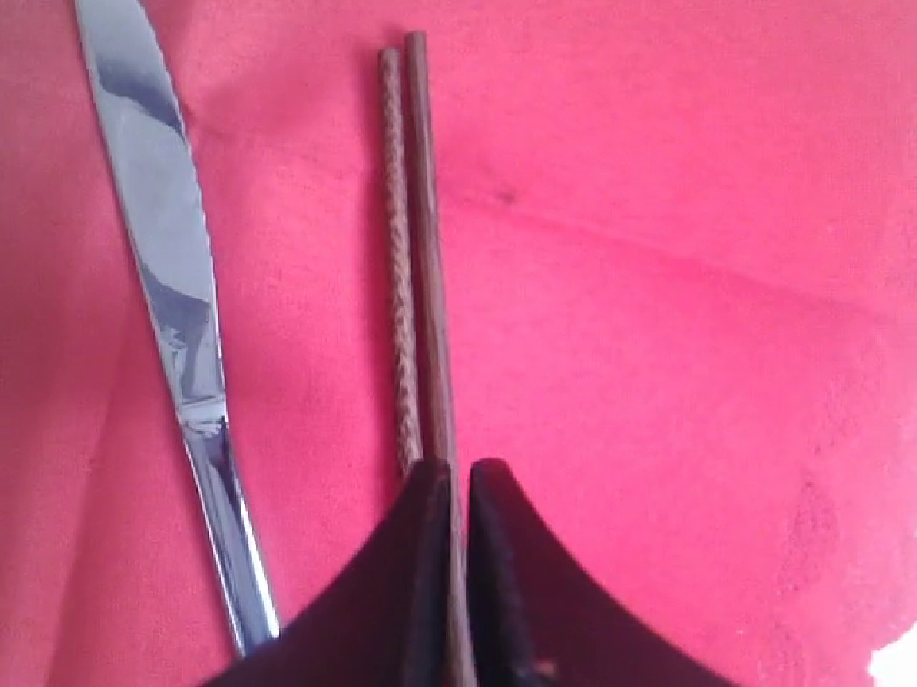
- If the image were cropped to keep only x < width / 2, would the steel table knife at (154, 172) be cut out?
- no
- Swiping the steel table knife at (154, 172) toward the gripper: left or right, from the camera's view?
- right
